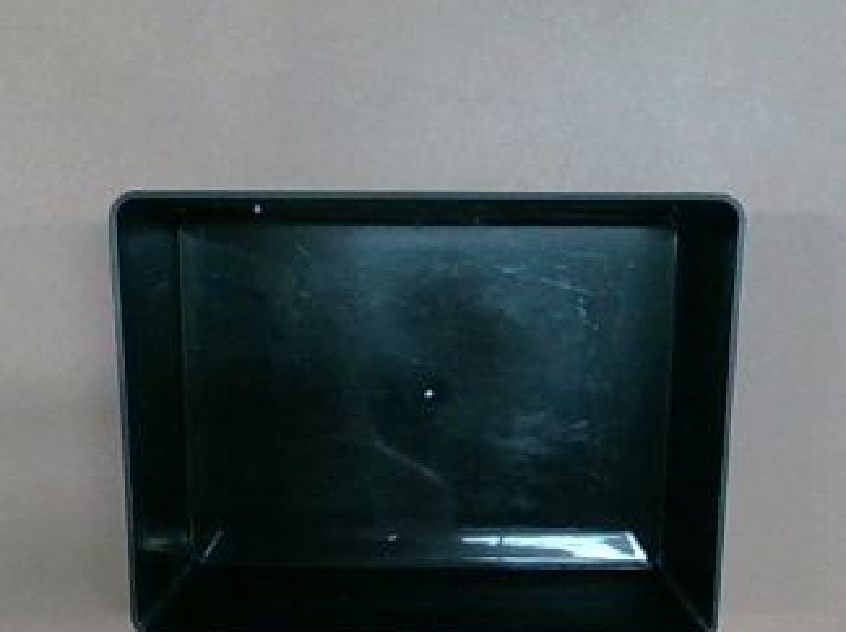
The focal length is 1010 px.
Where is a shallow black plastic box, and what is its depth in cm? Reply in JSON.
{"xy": [420, 414], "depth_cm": 63.3}
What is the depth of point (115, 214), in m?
0.505
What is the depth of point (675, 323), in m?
0.614
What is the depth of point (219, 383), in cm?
63.1
